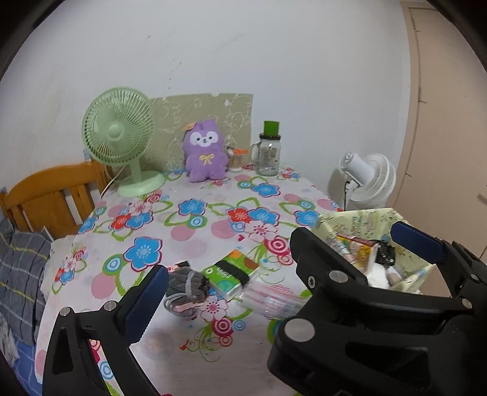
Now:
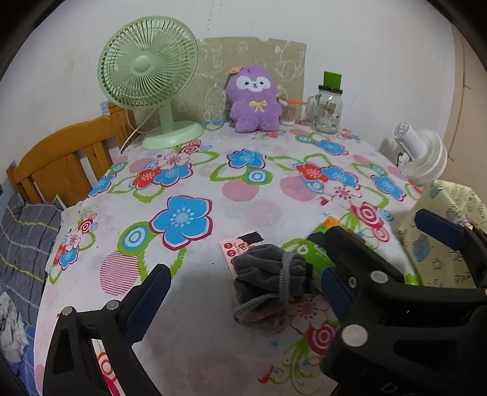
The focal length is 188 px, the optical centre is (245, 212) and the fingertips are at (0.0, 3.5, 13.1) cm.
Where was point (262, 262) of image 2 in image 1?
[178, 276]
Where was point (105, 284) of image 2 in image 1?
[95, 295]
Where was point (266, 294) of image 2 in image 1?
[180, 292]
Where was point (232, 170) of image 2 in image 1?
[180, 217]
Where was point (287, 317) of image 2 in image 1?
[199, 311]
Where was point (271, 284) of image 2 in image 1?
[182, 288]
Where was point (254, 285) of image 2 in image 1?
[173, 288]
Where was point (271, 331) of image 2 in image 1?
[188, 318]
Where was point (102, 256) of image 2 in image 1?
[92, 276]
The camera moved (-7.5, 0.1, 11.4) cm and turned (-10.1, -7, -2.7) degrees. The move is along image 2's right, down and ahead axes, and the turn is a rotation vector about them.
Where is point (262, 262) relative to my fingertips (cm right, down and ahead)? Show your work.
Match in image 1: (178, 276)
Lens distortion: too large to triangulate
Estimated depth ~ 13.4 cm
Right of the camera = (x - centre x) * depth / focal length = (262 - 245) * 13.4 / 188 = 1.2 cm
Down from the camera = (y - centre y) * depth / focal length = (262 - 212) * 13.4 / 188 = 3.6 cm
From the fingertips = (right, down, depth) - fingertips = (1.2, 3.6, 13.4) - (0.0, 3.5, 13.1) = (1.2, 0.1, 0.3) cm
Between the fingers? yes
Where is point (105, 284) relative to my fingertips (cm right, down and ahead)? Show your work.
Match in image 1: (95, 295)
Lens distortion: too large to triangulate
Estimated depth ~ 15.3 cm
Right of the camera ~ -15.5 cm
Down from the camera ~ 7.9 cm
From the fingertips = (right, down, depth) - fingertips = (-15.5, 7.9, 15.3) - (0.0, 3.5, 13.1) = (-15.5, 4.4, 2.2) cm
Between the fingers? no
